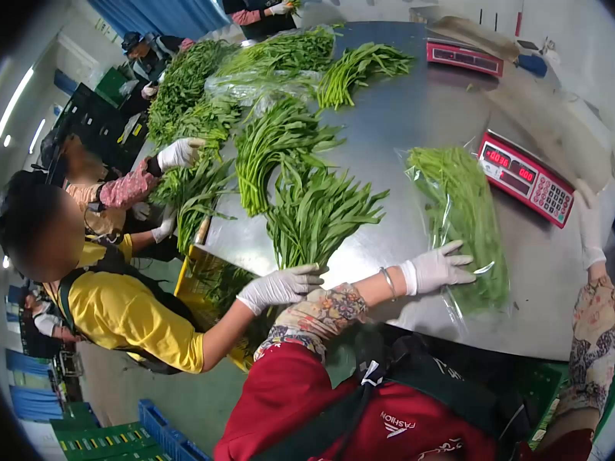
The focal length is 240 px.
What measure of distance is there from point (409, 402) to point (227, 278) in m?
1.13

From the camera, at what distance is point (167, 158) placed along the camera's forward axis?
0.56m

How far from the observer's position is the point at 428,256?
359 mm

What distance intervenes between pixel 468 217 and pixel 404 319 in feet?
0.82

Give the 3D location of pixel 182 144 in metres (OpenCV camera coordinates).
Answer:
(-0.352, -0.240, 0.560)

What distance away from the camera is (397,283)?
0.35 m

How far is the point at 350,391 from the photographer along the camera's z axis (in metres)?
0.20

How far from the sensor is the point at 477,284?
1.175ft

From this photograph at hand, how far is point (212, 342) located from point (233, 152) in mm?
624

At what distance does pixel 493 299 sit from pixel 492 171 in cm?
29.0

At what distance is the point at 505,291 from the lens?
335 mm

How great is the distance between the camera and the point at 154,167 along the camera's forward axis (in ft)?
1.88

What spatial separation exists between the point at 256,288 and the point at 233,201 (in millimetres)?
345

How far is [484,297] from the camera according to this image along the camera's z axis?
14.03 inches

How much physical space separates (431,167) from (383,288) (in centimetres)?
30.1

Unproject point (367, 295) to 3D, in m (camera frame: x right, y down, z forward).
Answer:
(0.096, 0.105, 0.360)

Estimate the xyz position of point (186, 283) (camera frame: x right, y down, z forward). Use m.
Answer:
(-0.613, 0.260, 1.054)

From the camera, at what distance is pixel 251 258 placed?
0.63m
